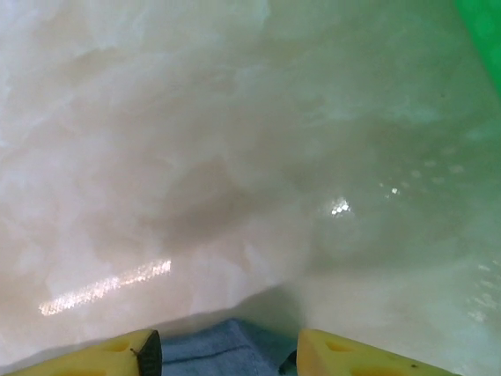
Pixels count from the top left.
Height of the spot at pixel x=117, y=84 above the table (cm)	0.0
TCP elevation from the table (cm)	2.5
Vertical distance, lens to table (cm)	11.1
